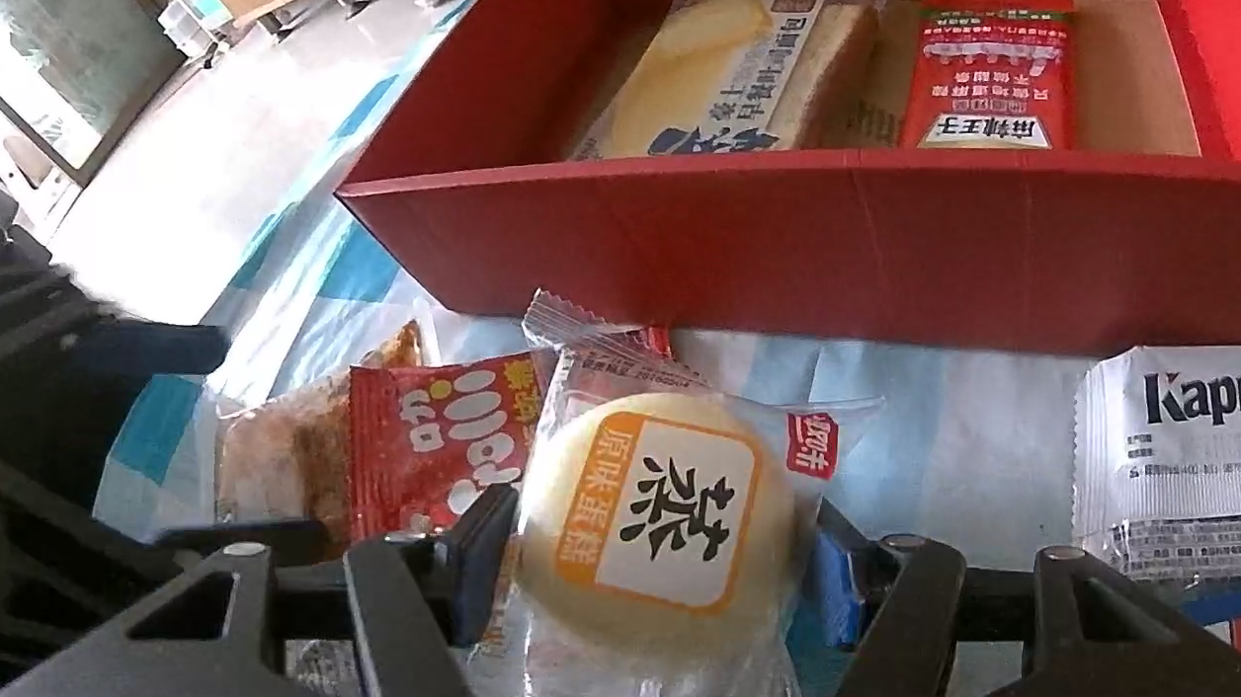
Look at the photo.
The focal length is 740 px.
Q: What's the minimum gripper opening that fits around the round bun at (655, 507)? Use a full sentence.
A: To fit around the round bun at (655, 507), the fingers should spread 4.6 cm.
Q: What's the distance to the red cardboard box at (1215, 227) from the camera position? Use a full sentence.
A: The range from the camera to the red cardboard box at (1215, 227) is 11.5 cm.
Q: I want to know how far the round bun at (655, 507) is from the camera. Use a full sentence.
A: The depth of the round bun at (655, 507) is 11.8 cm.
